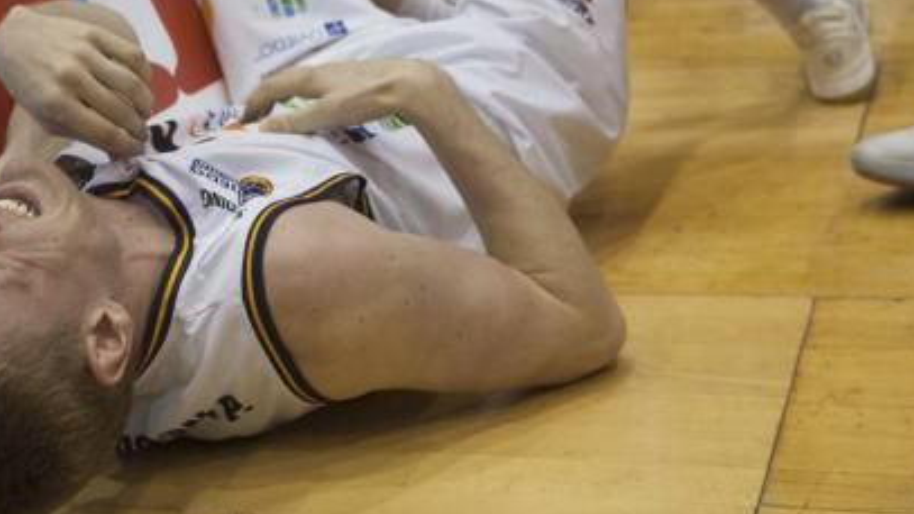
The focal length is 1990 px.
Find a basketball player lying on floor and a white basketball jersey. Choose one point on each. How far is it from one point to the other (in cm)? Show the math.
Basketball player lying on floor: pixel (315, 169), depth ≈ 208.4 cm
White basketball jersey: pixel (227, 257), depth ≈ 193.0 cm
Difference across the image ≈ 11.0 cm
Depth difference = 208.4 - 193.0 = 15.4 cm
Total distance = √(difference across the image² + depth difference²) = √(11.0² + 15.4²) = 18.9 cm
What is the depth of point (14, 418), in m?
1.766
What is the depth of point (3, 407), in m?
1.763
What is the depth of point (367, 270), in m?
1.897
